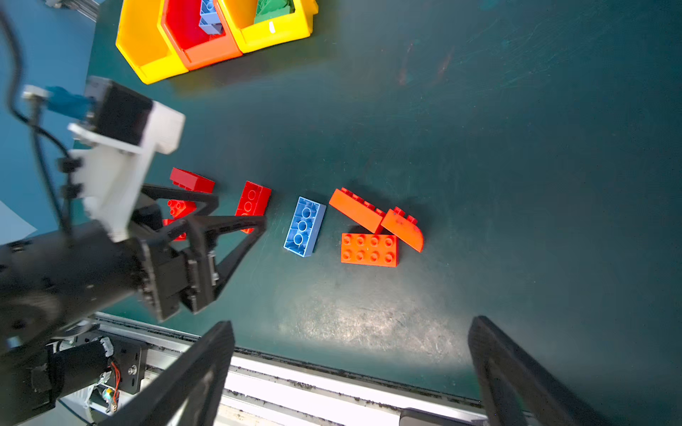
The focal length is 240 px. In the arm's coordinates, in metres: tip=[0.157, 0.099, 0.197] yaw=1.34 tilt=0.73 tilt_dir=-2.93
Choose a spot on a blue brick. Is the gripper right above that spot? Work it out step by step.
Blue brick: pixel (302, 237)
Spot straight below the gripper: (400, 277)
Error right in the picture ≈ -0.115 m
Error up in the picture ≈ 0.043 m
Picture right, in the arm's axes = (cos(yaw), sin(yaw)) = (cos(1.34), sin(1.34)) = (0.229, 0.973)
Picture up, in the arm's axes = (-sin(yaw), cos(yaw)) = (-0.973, 0.229)
Move = error right × picture right + error up × picture up = -0.115 × (0.229, 0.973) + 0.043 × (-0.973, 0.229) = (-0.068, -0.102) m
Goal = tip + move = (0.157, 0.099) + (-0.068, -0.102) = (0.089, -0.003) m
Length of the move = √((-0.068)² + (-0.102)²) = 0.123 m
Lined up (within 0.02 m)? 0.123 ≥ 0.02, so no
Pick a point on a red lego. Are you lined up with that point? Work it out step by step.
Red lego: pixel (254, 198)
Spot straight below the gripper: (400, 277)
Error right in the picture ≈ -0.189 m
Error up in the picture ≈ 0.093 m
Picture right, in the arm's axes = (cos(yaw), sin(yaw)) = (cos(1.34), sin(1.34)) = (0.229, 0.973)
Picture up, in the arm's axes = (-sin(yaw), cos(yaw)) = (-0.973, 0.229)
Move = error right × picture right + error up × picture up = -0.189 × (0.229, 0.973) + 0.093 × (-0.973, 0.229) = (-0.134, -0.163) m
Goal = tip + move = (0.157, 0.099) + (-0.134, -0.163) = (0.023, -0.064) m
Length of the move = √((-0.134)² + (-0.163)²) = 0.211 m
Lined up (within 0.02 m)? 0.211 ≥ 0.02, so no
